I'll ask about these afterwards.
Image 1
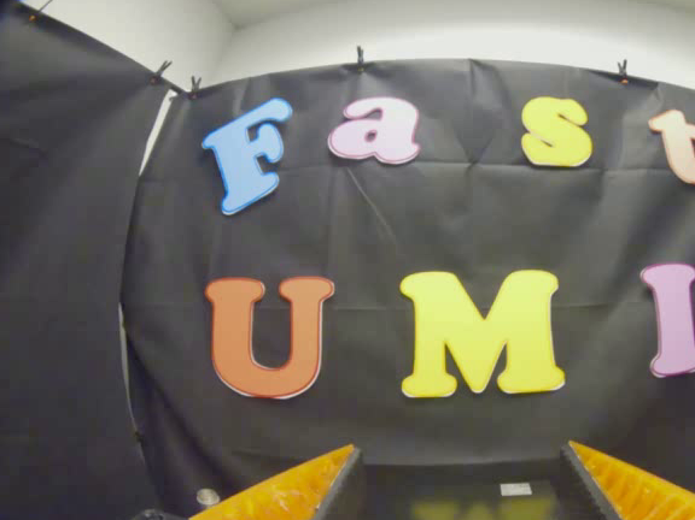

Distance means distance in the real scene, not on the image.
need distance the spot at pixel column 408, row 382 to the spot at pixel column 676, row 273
68.1 cm.
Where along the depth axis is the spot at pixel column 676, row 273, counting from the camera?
65.0 cm.
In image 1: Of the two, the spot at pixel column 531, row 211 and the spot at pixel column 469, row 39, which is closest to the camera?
The spot at pixel column 531, row 211.
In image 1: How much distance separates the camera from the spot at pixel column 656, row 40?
96.2 cm.
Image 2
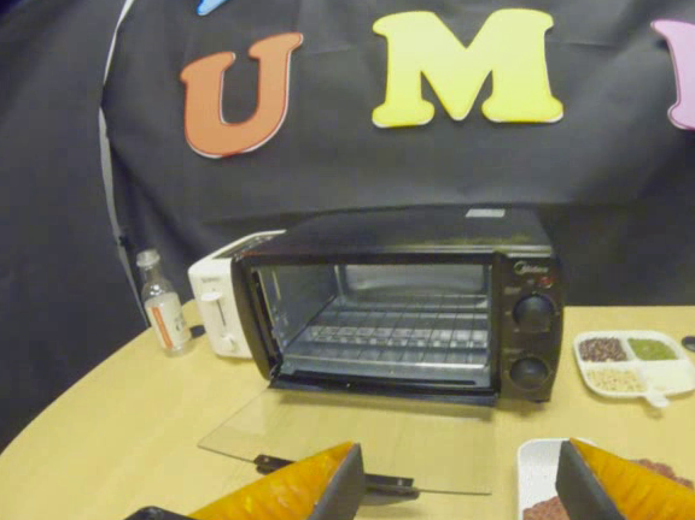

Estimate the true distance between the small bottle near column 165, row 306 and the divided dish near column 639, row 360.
69.2 cm.
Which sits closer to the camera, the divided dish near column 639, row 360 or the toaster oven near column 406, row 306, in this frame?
The divided dish.
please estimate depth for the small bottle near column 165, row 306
58.5 cm.
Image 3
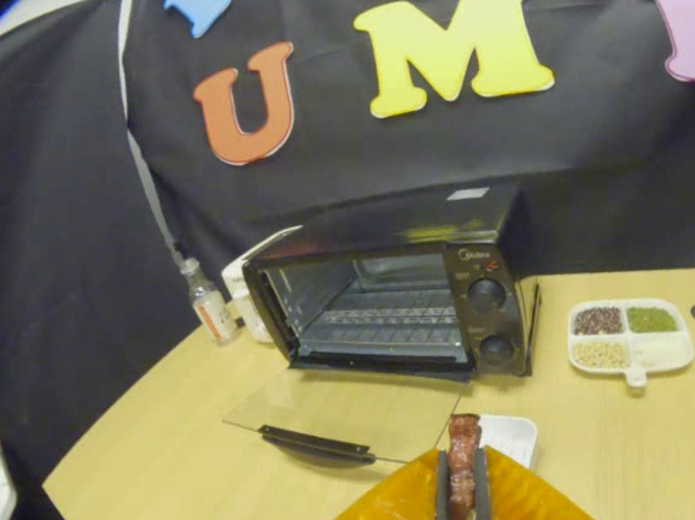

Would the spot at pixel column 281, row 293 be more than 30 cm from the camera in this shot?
Yes.
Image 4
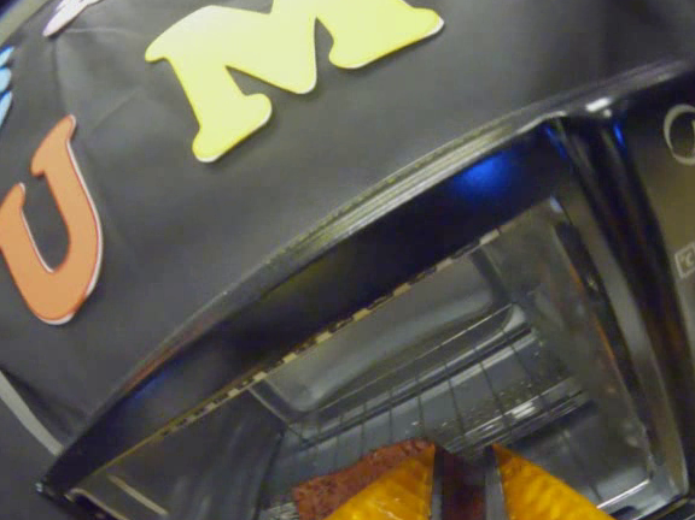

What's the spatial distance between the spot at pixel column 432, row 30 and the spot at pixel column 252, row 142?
26.6 cm.
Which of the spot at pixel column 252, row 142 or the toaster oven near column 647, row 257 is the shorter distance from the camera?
The toaster oven near column 647, row 257.
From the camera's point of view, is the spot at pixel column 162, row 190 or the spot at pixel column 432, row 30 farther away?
The spot at pixel column 162, row 190.
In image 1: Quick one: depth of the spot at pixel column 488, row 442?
66.5 cm.
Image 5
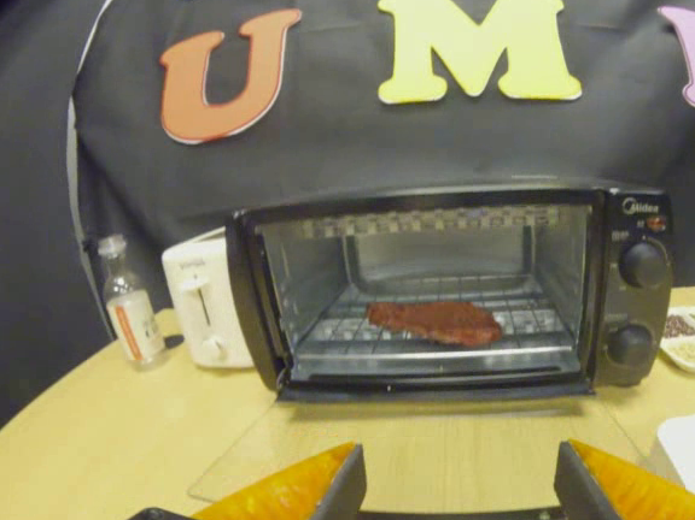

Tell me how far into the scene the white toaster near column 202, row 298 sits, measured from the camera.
39.5 cm.
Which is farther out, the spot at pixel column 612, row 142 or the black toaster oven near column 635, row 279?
The spot at pixel column 612, row 142.
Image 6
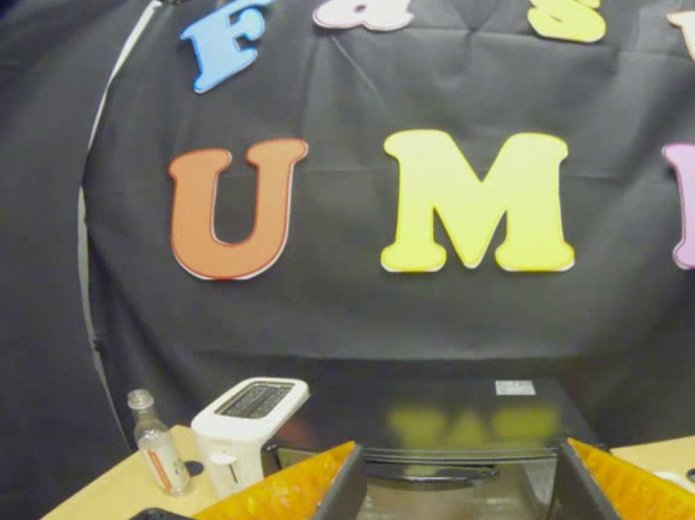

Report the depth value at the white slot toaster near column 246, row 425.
43.0 cm.
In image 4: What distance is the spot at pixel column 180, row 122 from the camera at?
45.2 cm.
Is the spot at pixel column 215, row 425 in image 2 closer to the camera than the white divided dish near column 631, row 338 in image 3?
No.
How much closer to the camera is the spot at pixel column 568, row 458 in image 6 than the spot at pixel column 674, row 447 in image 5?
3.4 cm.
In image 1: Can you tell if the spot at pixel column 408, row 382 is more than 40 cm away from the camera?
Yes.
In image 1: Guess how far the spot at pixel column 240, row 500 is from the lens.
9.4 cm.
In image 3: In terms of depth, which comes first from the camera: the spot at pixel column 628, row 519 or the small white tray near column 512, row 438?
The spot at pixel column 628, row 519.
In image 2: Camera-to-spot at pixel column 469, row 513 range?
23.8 cm.
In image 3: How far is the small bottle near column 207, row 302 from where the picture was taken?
70.5 cm.
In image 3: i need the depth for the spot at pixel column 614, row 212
56.8 cm.
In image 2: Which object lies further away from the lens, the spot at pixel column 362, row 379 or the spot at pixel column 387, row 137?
The spot at pixel column 387, row 137.
